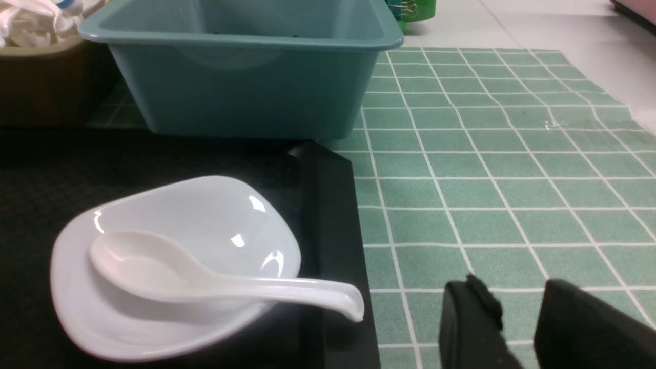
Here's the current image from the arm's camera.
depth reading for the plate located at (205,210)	0.297 m
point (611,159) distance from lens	0.427 m
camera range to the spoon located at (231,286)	0.239 m
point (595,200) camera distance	0.376 m
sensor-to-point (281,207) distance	0.343 m
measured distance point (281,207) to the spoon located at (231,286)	0.111 m
